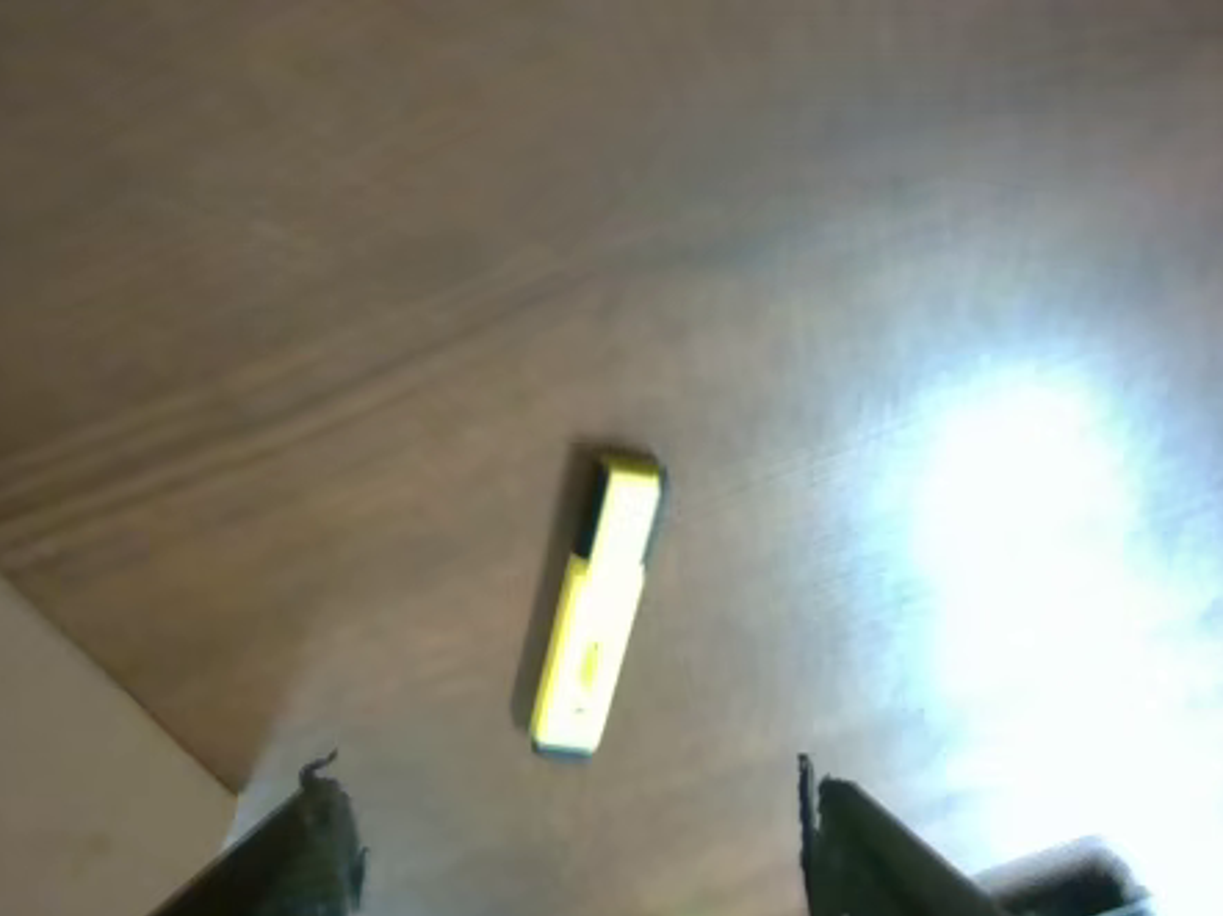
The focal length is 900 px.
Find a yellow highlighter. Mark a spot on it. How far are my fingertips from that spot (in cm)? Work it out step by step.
Where the fingertips would meet: at (581, 825), depth ≈ 9.5 cm
Yellow highlighter: at (607, 563), depth ≈ 29.0 cm
Ahead = object depth - fingertip depth = 29.0 - 9.5 = 19.5 cm
Right of the fingertips ≈ 0.8 cm
Down from the fingertips ≈ -1.3 cm
Total distance = √(ahead² + right² + down²) = √(19.5² + 0.8² + (-1.3)²) = 19.6 cm
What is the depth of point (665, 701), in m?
0.33
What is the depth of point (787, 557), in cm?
31.3
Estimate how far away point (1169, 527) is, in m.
0.32
